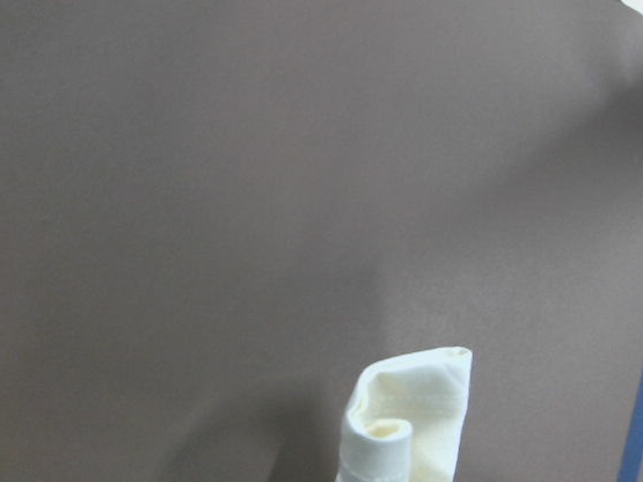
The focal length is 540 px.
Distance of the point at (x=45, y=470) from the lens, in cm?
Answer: about 17.1 centimetres
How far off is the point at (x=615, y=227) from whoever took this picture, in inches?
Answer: about 10.4 inches
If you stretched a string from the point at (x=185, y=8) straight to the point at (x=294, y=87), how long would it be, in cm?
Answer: about 5.8 centimetres
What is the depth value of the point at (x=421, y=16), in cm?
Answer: about 27.1 centimetres
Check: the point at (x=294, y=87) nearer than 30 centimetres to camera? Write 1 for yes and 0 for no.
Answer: 1
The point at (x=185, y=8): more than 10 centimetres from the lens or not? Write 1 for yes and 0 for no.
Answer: 1
